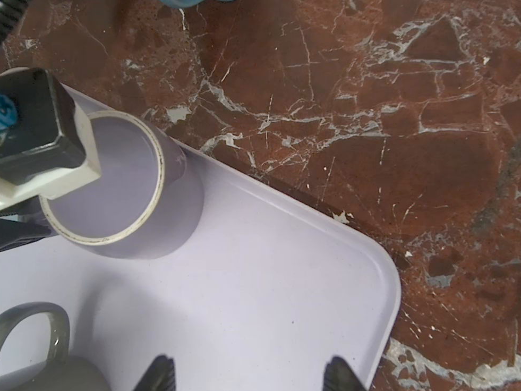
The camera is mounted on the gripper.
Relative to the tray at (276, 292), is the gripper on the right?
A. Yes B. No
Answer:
B
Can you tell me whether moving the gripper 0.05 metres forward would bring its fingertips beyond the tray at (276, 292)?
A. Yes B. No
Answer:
B
